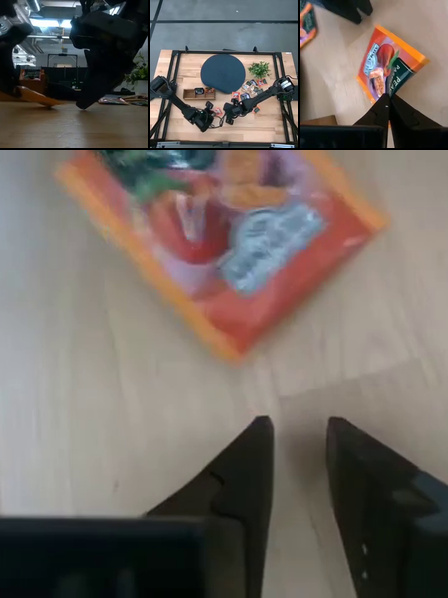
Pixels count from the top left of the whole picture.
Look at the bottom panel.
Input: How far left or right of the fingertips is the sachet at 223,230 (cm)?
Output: 2.2 centimeters left
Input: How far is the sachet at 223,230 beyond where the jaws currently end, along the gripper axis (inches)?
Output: Roughly 0.8 inches
